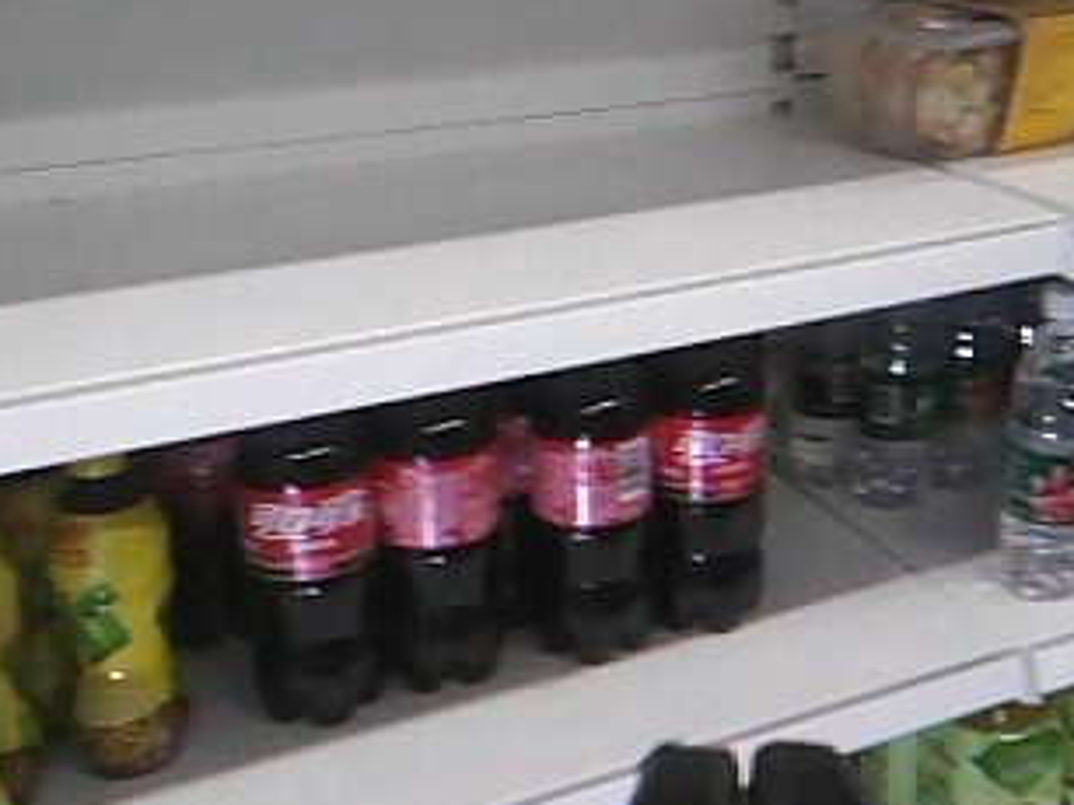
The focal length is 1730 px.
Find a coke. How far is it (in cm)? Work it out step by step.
Position in the image: (704, 530)
Endpoints: (655, 483), (764, 483)
Span in the image = 764 - 655 = 109 px
True span: about 7.2 cm
Distance from the camera = focal length * true span / span in the image = 1730 * 7.2 / 109 = 114.3 cm
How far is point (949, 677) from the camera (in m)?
1.125
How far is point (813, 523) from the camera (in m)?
1.313
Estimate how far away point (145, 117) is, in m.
1.078
